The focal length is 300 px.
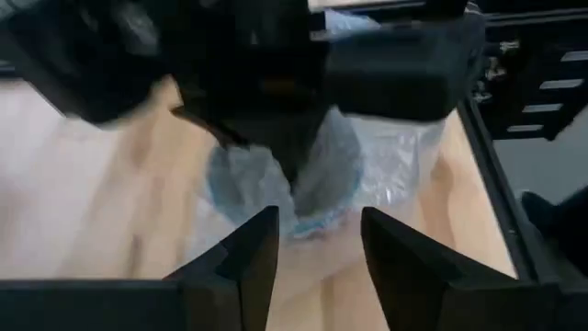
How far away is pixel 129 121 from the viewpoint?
0.376 meters

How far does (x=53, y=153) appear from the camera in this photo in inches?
14.25

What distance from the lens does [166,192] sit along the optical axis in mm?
308

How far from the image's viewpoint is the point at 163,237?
0.279 metres

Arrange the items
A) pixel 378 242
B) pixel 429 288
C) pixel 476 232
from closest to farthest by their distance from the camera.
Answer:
pixel 429 288 → pixel 378 242 → pixel 476 232

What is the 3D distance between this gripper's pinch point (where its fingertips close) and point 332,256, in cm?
15.1

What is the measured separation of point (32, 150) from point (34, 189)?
7.0cm

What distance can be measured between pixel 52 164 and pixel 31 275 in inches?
5.44

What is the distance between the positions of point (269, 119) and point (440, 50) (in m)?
0.075

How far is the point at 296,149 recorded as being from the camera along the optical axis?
0.509 feet

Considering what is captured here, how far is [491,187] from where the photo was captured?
0.880ft

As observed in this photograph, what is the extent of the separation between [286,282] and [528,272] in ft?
0.611

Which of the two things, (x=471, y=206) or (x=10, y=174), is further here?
(x=10, y=174)

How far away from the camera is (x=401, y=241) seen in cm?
7.6

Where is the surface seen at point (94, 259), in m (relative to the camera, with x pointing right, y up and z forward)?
(-0.189, -0.085, 0.275)

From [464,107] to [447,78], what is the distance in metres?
0.281

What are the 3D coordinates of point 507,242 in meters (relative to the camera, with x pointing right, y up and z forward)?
(0.171, -0.060, 0.239)

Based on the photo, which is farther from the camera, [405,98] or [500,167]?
[500,167]

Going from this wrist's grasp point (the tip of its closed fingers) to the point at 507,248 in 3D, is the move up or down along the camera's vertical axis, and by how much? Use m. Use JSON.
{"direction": "down", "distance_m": 0.045}

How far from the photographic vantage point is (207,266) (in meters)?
0.063

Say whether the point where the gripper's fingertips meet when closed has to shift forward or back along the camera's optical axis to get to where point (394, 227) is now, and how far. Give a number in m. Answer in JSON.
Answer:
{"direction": "back", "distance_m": 0.024}

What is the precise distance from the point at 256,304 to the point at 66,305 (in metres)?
0.044

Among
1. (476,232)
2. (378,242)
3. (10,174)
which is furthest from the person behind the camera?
(10,174)

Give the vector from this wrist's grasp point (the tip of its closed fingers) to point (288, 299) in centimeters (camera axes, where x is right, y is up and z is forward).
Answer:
(-1.6, -8.5, 12.6)

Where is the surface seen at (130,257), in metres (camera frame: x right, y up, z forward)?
(-0.153, -0.082, 0.272)

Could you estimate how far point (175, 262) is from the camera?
264mm

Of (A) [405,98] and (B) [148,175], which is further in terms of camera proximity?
(B) [148,175]
